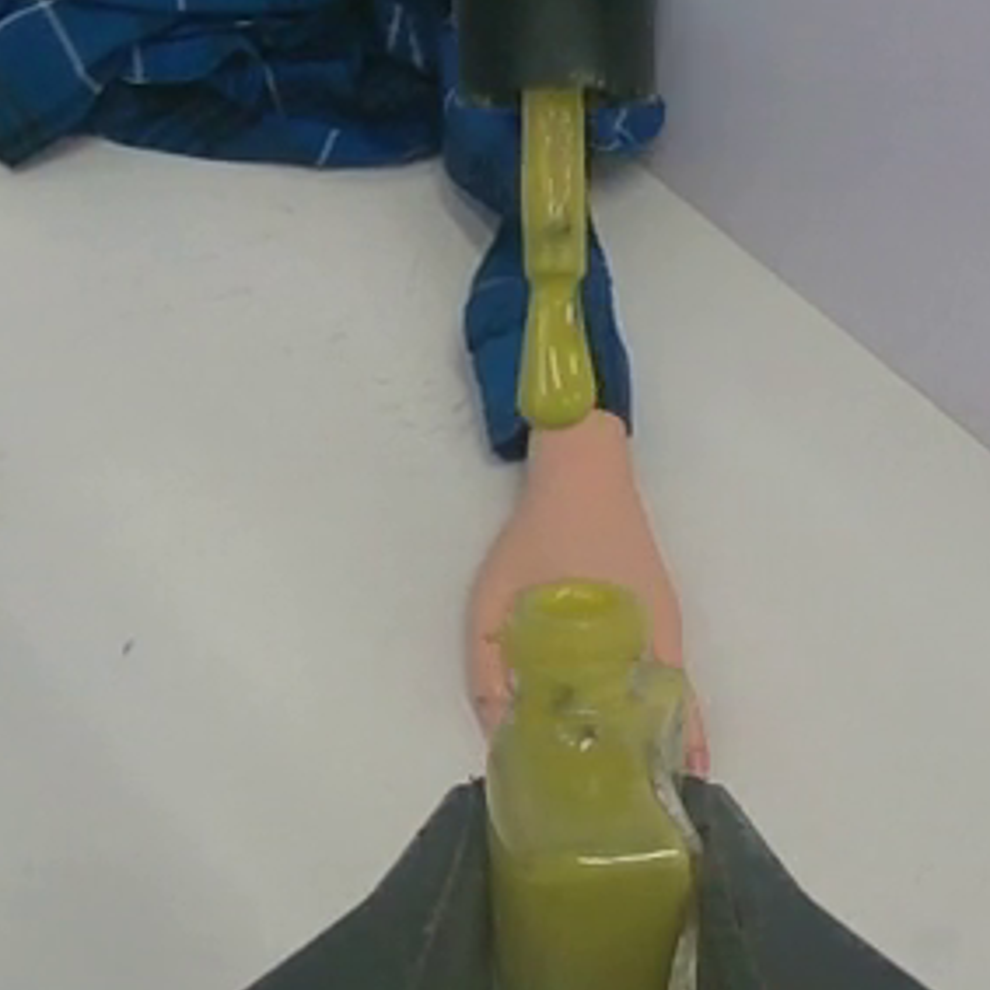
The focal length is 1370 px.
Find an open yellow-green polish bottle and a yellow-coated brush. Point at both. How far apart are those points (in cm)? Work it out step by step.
Open yellow-green polish bottle: at (585, 935), depth ≈ 11.5 cm
Yellow-coated brush: at (561, 295), depth ≈ 11.1 cm
Difference across the image ≈ 5.3 cm
Depth difference = 11.5 - 11.1 = 0.4 cm
Distance = √(difference across the image² + depth difference²) = √(5.3² + 0.4²) = 5.3 cm
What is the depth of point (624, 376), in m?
0.63
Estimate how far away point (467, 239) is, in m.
0.73
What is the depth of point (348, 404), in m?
0.64
